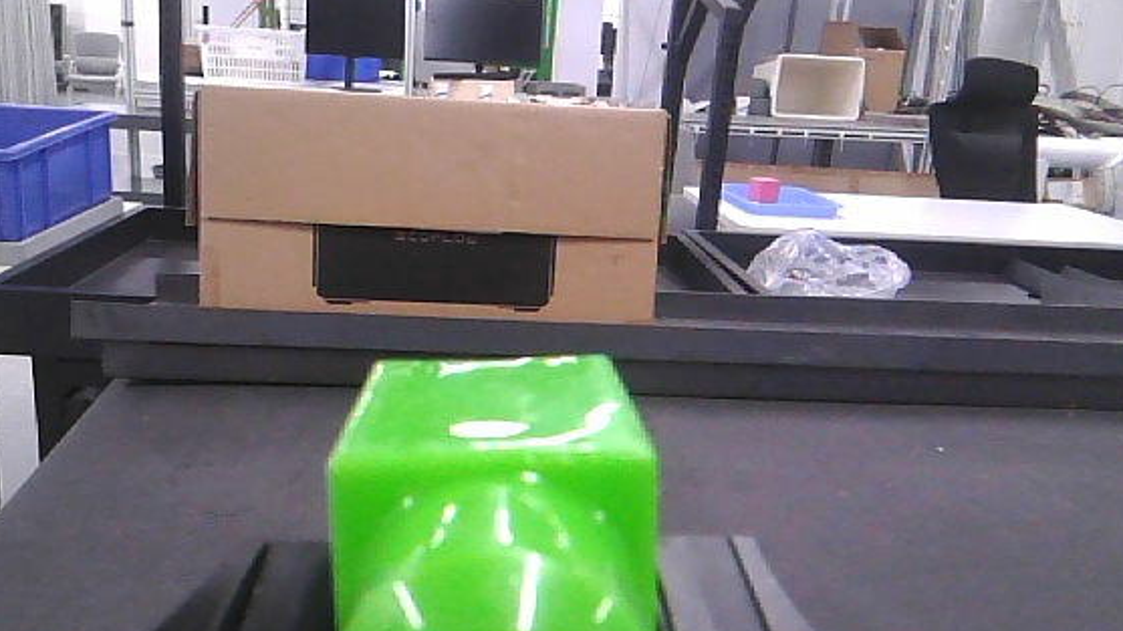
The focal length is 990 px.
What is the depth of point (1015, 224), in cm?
234.9
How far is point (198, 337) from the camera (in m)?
0.967
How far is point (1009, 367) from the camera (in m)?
1.036
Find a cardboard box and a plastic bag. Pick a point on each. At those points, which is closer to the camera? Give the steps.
Cardboard box: pixel (345, 202), depth ≈ 97.4 cm
Plastic bag: pixel (801, 263), depth ≈ 178.0 cm
Comparison: 97.4 < 178.0
Closer: cardboard box
